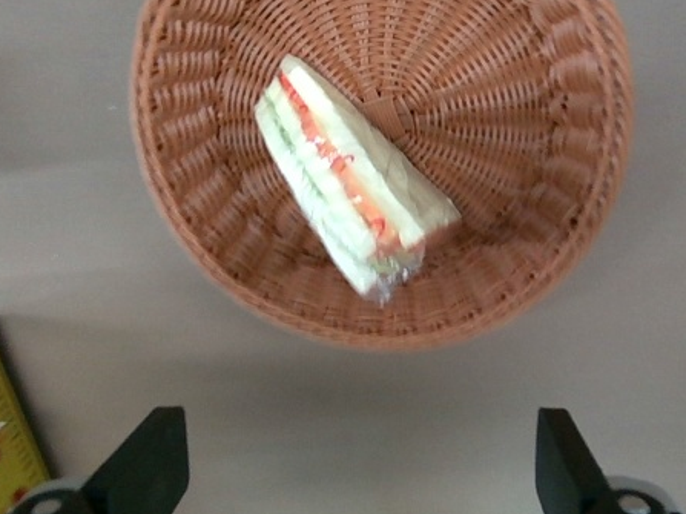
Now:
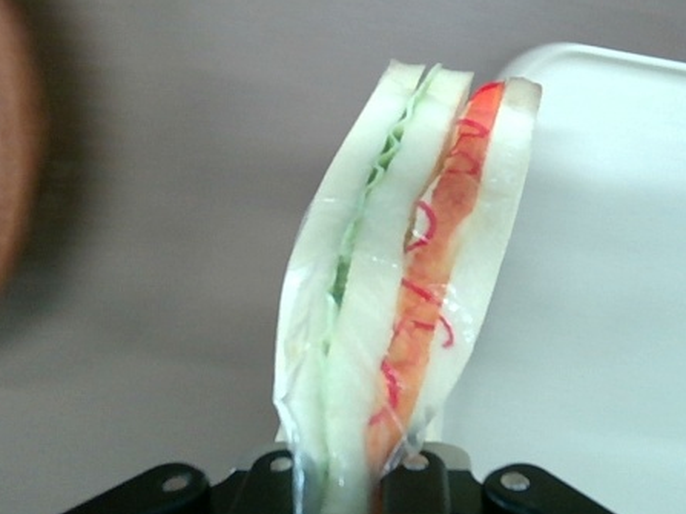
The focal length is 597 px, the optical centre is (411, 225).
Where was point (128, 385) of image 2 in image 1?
[635, 278]
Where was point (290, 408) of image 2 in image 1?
moved
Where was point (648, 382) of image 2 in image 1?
out of view
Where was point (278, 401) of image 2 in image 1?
moved
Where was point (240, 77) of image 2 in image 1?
out of view
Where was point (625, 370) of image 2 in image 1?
out of view
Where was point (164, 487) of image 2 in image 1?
on the gripper
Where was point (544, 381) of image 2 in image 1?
out of view
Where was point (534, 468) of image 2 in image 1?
on the gripper
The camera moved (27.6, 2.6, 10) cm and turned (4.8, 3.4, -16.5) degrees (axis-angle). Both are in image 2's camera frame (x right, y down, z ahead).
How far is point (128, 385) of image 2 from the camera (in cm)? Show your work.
Match in image 1: (635, 278)
Lens distortion: small
Corrected for the turn = (635, 278) rotated by (-4.8, -3.4, 16.5) degrees = (568, 383)
Parallax in x = 568 - 128 = 440 px
Pixels from centre = 568 - 411 = 157 px
Depth = (focal length · move right - pixels from centre · move ahead) / parallax = (597 · 27.6 - 157 · 10) / 440 = (16477.2 - 1570) / 440 = 14907.2 / 440 = 33.9 cm
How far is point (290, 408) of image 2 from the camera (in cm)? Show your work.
Match in image 1: it moved, so can't triangulate
Depth ≈ 12.1 cm
